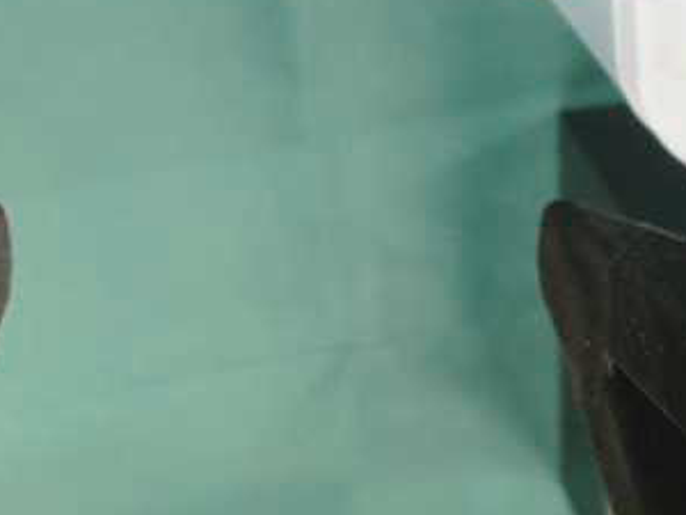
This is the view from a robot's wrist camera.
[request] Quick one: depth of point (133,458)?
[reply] Point (133,458) sits 0.469 metres from the camera.
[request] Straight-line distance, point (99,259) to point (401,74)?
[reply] Point (401,74) lies at a distance from point (99,259) of about 0.104 metres.
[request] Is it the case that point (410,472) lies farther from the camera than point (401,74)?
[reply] Yes.
